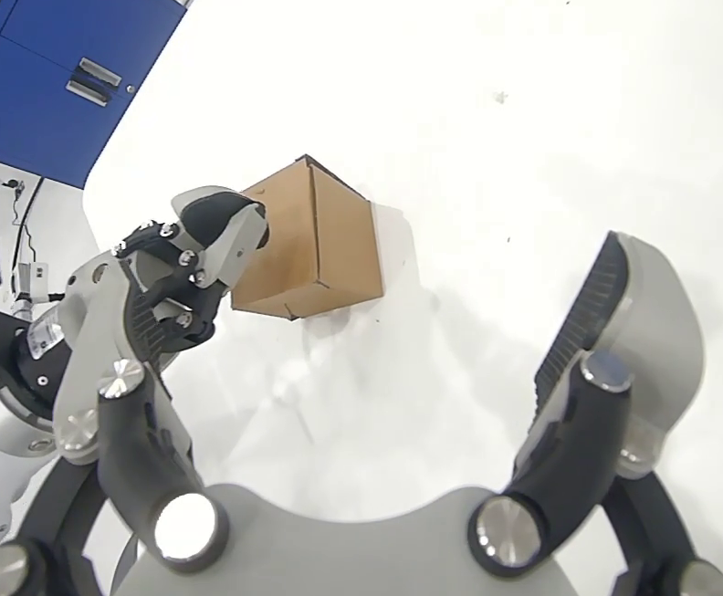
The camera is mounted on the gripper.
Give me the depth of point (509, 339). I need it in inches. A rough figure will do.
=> The camera is 11 in from point (509, 339).
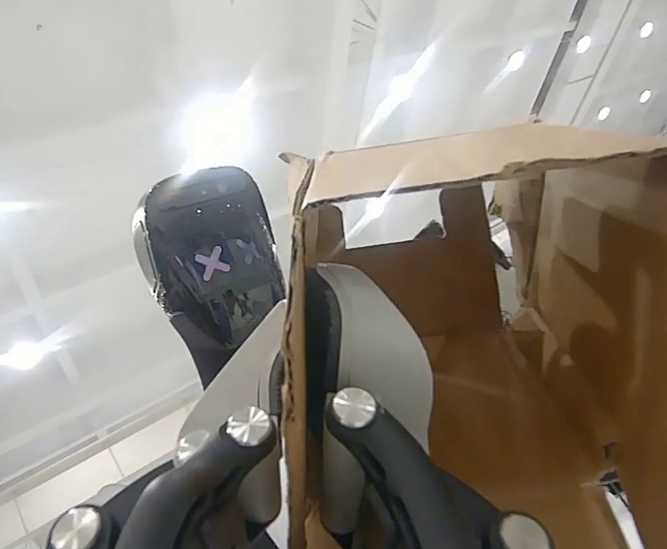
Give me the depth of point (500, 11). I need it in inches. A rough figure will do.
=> The camera is 181 in from point (500, 11).
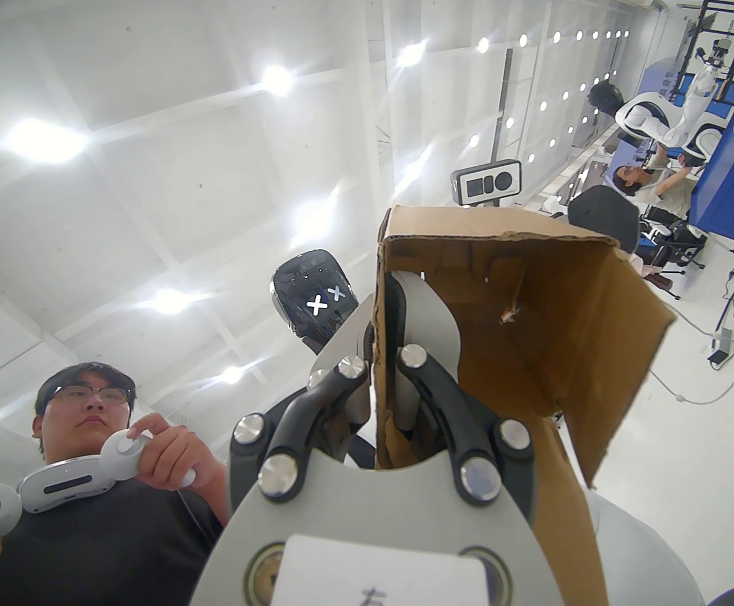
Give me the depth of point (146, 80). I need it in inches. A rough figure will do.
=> The camera is 93 in from point (146, 80).
